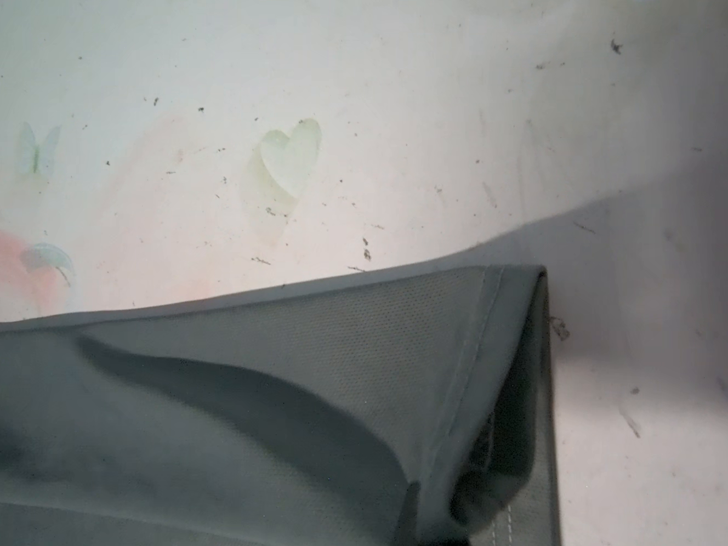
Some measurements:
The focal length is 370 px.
[request] Find the distance between the spot at x=152, y=137 and the spot at x=202, y=163.
A) 85 mm B) 41 mm
[reply] B) 41 mm
[request] Determine the additional camera distance of the spot at x=152, y=137 over the spot at x=384, y=304.
A) 134 mm B) 77 mm
[reply] B) 77 mm
[request] What is the true 3D distance from the spot at x=315, y=123 to the spot at x=89, y=160?
A) 156 mm B) 307 mm C) 604 mm D) 79 mm
[reply] A) 156 mm
